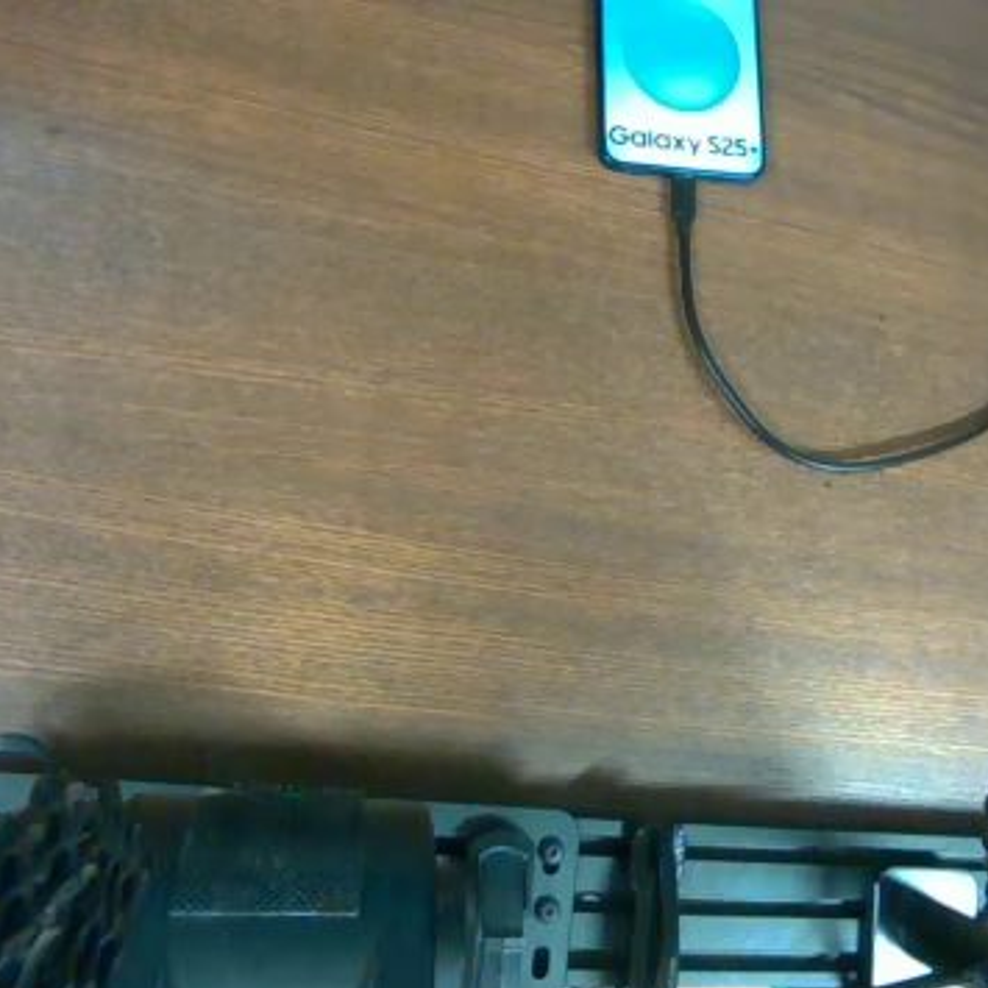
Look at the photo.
Input: Forward distance along the approach axis, fingertips to the phone?
Output: around 36.6cm
Input: If you want to line up with the phone, is it a left or a right move?
Output: right
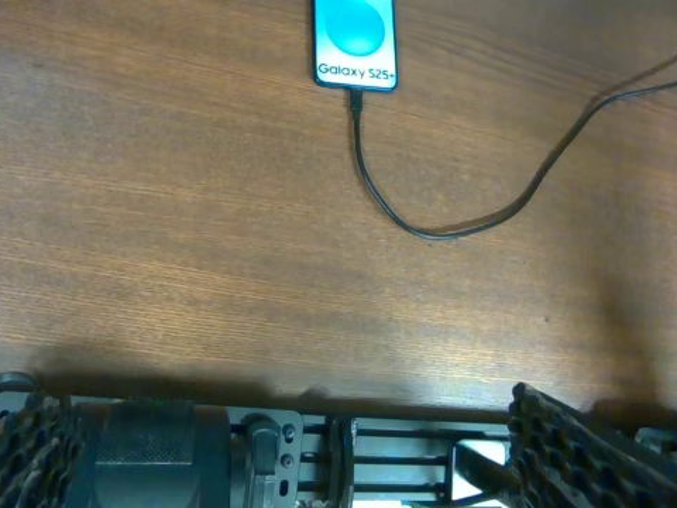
Input: Forward distance along the approach axis, fingertips to the phone?
Output: around 36.5cm
Input: If you want to line up with the phone, is it a left or a right move?
Output: right
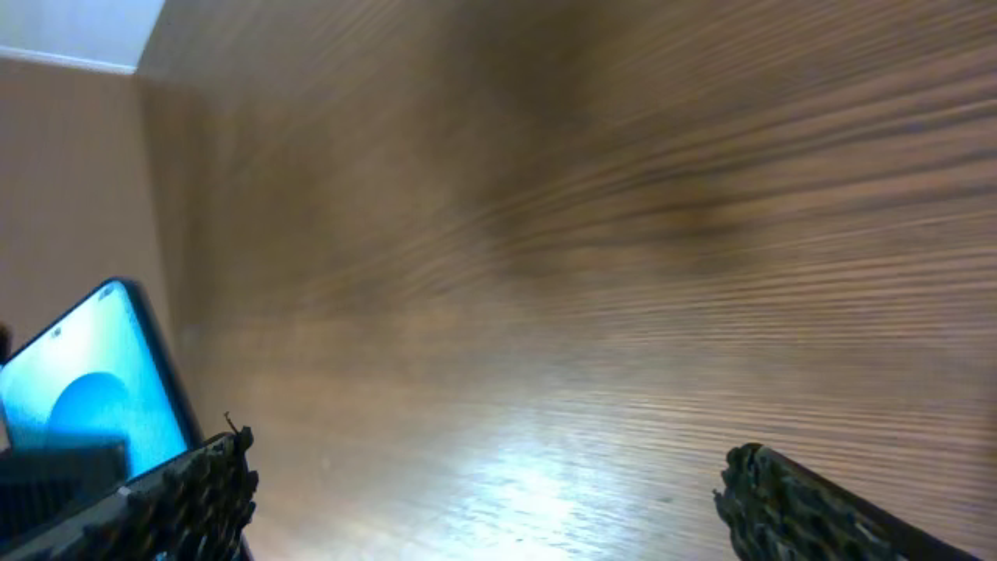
Input: Forward distance along the approach axis, fingertips to the phone?
Output: around 8.1cm
Input: If you want to line up with the phone, is it a left or a right move?
Output: left
